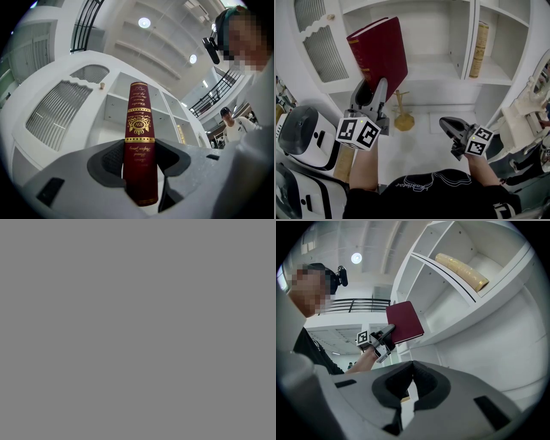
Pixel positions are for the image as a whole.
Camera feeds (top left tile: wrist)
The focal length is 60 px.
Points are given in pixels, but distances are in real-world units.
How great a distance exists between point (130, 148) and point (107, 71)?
19.23 inches

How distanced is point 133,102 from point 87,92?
0.744 feet

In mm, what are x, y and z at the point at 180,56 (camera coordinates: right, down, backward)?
(2991, -3688, -3210)

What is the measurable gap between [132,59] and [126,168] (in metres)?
4.649

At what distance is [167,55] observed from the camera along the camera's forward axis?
3364mm

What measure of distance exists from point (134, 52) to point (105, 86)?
4.370 m

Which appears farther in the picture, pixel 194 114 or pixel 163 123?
pixel 194 114

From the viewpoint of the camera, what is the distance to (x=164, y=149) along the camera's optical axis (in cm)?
6.2

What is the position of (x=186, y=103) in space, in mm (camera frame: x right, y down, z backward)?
(4248, -453, -4846)

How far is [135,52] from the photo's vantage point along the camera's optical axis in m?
3.149

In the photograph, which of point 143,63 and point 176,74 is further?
point 176,74

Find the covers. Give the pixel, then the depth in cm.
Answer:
(139, 160), 6.7 cm

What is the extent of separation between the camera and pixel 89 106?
7.10 inches

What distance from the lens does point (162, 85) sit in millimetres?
4984

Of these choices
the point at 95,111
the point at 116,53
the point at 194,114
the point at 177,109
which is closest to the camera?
the point at 95,111

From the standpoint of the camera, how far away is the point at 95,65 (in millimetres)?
368

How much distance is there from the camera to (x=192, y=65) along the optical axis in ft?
11.469

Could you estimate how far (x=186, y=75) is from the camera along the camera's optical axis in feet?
13.579
